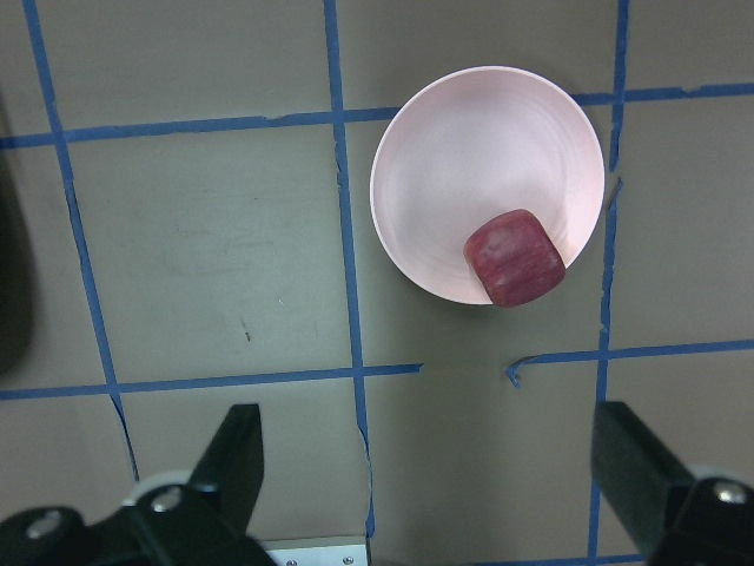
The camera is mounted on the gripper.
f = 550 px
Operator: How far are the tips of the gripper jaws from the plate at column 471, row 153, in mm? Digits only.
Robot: 353
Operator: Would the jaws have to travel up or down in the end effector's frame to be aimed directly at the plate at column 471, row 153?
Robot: up
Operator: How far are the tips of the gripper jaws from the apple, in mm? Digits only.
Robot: 289
